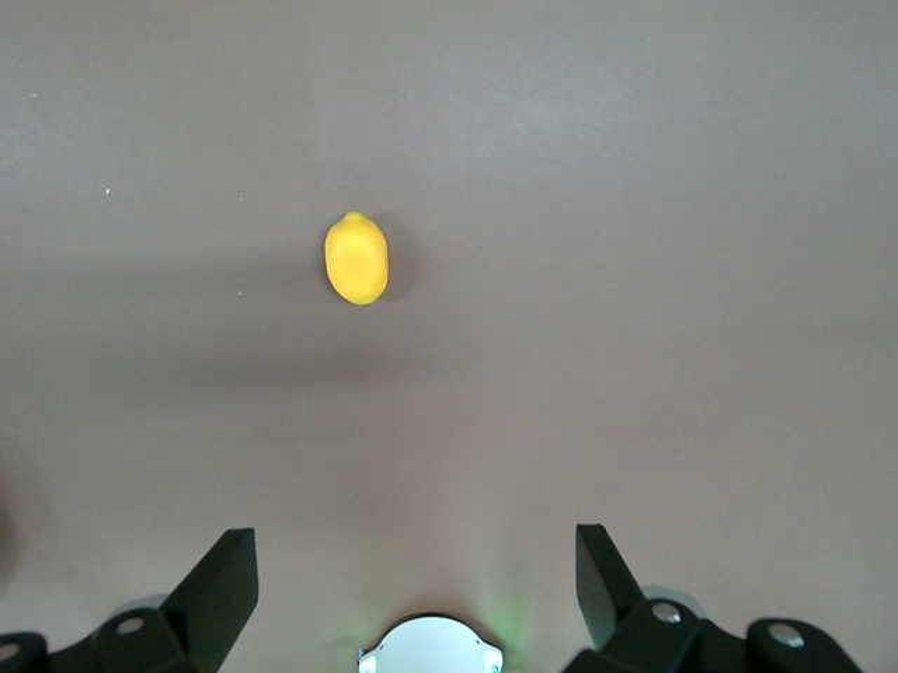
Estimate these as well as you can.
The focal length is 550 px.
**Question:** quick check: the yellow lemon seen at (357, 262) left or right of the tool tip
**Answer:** The yellow lemon seen at (357, 262)? left.

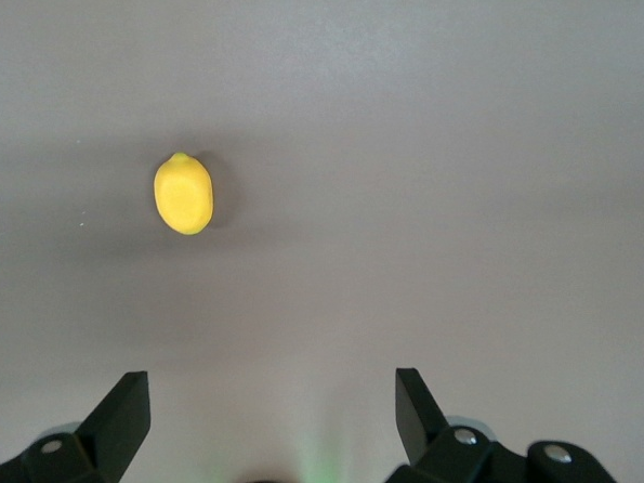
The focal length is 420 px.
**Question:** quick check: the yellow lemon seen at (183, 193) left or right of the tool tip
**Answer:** The yellow lemon seen at (183, 193)? left.

